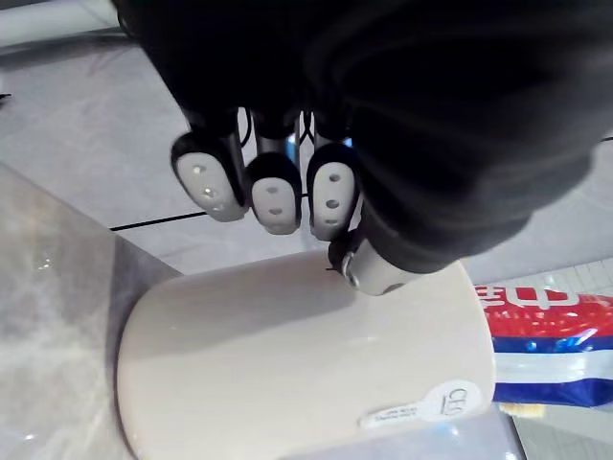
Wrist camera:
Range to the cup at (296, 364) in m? 0.114
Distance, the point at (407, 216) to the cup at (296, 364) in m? 0.072
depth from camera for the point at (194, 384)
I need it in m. 0.113
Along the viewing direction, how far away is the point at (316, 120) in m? 0.090
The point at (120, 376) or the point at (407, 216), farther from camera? point at (120, 376)
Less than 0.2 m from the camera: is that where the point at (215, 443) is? Yes.
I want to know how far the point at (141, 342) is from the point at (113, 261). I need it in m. 0.036
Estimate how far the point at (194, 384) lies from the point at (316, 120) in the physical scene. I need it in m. 0.105
